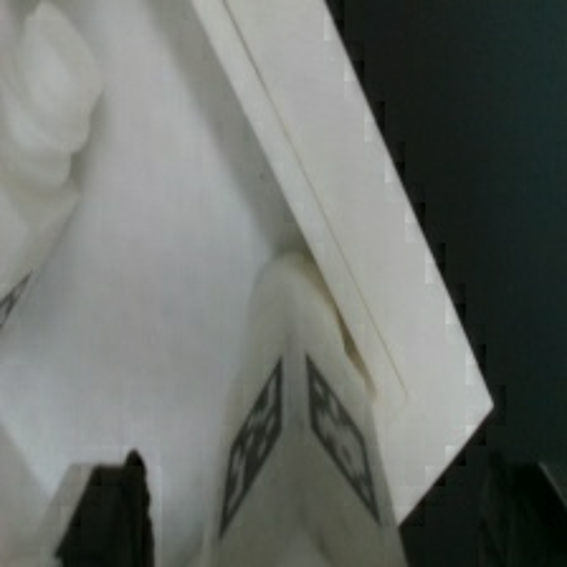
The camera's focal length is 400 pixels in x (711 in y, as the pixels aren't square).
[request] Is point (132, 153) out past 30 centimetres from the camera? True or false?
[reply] false
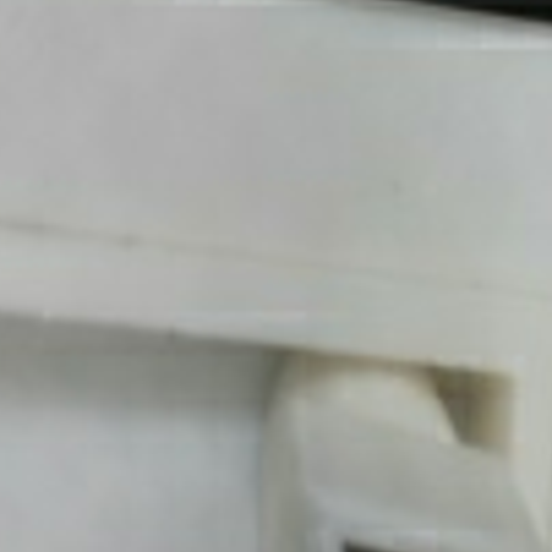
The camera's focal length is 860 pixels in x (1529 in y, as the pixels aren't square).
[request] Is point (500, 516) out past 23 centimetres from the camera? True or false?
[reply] false
